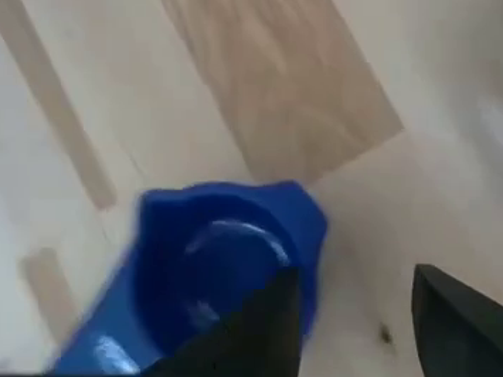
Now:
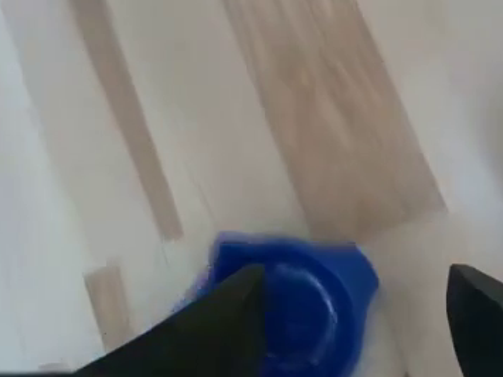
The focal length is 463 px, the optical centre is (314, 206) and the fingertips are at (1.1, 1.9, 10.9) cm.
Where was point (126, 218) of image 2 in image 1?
[54, 193]
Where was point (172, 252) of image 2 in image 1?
[107, 222]
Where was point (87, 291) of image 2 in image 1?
[23, 278]
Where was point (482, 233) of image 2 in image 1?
[447, 154]
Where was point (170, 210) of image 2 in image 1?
[99, 176]
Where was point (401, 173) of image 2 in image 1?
[348, 95]
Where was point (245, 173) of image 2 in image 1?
[174, 121]
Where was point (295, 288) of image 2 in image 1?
[235, 239]
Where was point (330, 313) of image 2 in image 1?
[281, 258]
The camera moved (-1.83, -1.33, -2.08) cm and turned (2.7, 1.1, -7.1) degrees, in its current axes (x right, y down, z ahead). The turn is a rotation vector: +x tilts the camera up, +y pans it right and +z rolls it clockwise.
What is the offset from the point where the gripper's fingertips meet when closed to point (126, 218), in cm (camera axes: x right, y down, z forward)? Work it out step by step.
In image 1: (54, 193)
Lens distortion: small
With the camera's turn undone = (54, 193) rotated by (-2.7, -1.1, 7.1) degrees = (45, 182)
Parallax in x = 45 − 126 = -81 px
Pixels from centre = 45 − 314 = -269 px
Depth = (focal length × move right − pixels from centre × move ahead) / parallax = (463 × (-1.83) − (-269) × (-2.08)) / (-81) = (-847.29 − 559.52) / (-81) = -1406.81 / (-81) = 17.4 cm
Right of the camera = (x − centre x) × depth / focal length = (126 − 314) × 17.4 / 463 = -7.1 cm
Down from the camera = (y − centre y) × depth / focal length = (218 − 206) × 17.4 / 463 = 0.5 cm
From the fingertips = (right, down, depth) − fingertips = (-7.1, 0.5, 17.4) − (1.1, 1.9, 10.9) = (-8.2, -1.4, 6.5) cm
Between the fingers? no
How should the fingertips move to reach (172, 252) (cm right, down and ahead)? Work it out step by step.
In image 1: (107, 222)
Lens distortion: small
With the camera's turn undone = (107, 222) rotated by (-2.7, -1.1, 7.1) degrees = (94, 218)
Parallax in x = 94 − 172 = -78 px
Pixels from centre = 94 − 314 = -220 px
Depth = (focal length × move right − pixels from centre × move ahead) / parallax = (463 × (-1.83) − (-220) × (-2.08)) / (-78) = (-847.29 − 457.6) / (-78) = -1304.89 / (-78) = 16.7 cm
Right of the camera = (x − centre x) × depth / focal length = (172 − 314) × 16.7 / 463 = -5.1 cm
Down from the camera = (y − centre y) × depth / focal length = (252 − 206) × 16.7 / 463 = 1.7 cm
From the fingertips = (right, down, depth) − fingertips = (-5.1, 1.7, 16.7) − (1.1, 1.9, 10.9) = (-6.2, -0.2, 5.8) cm
Between the fingers? no
